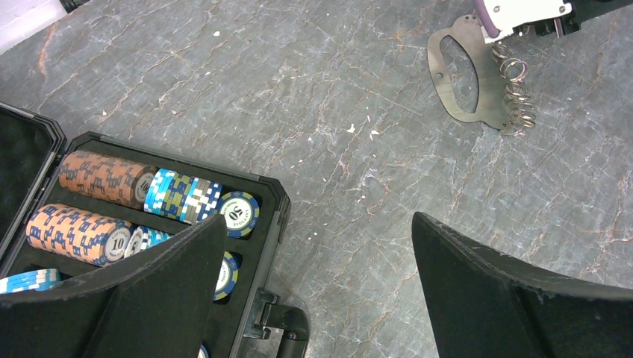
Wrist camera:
### How far does the arm still need to advance before the fingertips are even with the black case at (36, 148)?
(A) 6 cm
(B) 13 cm
B

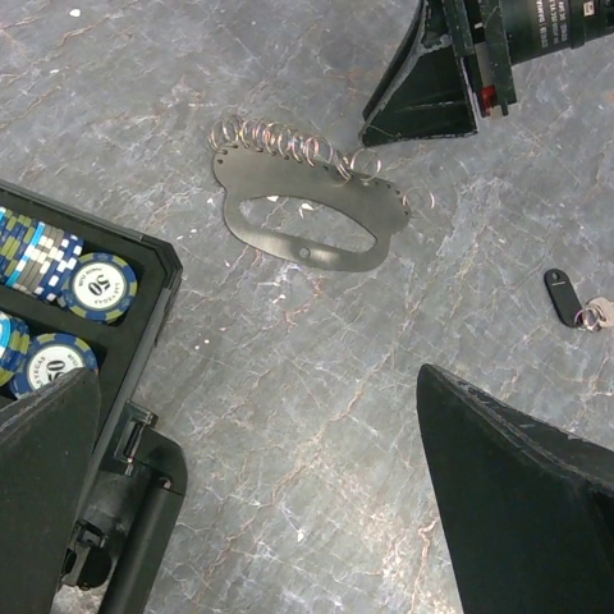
### How far does the arm still need to advance before the fingertips are even with the key at (609, 310)?
(A) 19 cm
(B) 13 cm
A

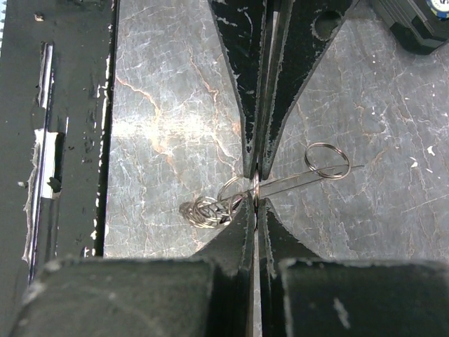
### How far does the arm still need to advance before the fingertips are even with the black case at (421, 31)?
(A) 33 cm
(B) 21 cm
(C) 50 cm
B

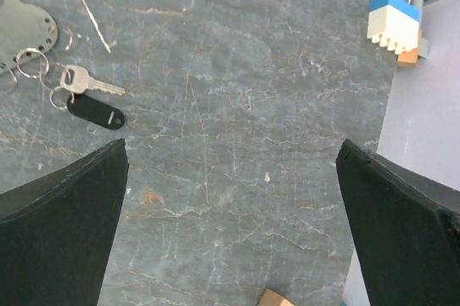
### How far does the arm still need to advance before the fingertips are even with the black tag?
(A) 2 cm
(B) 3 cm
(C) 11 cm
(D) 6 cm
C

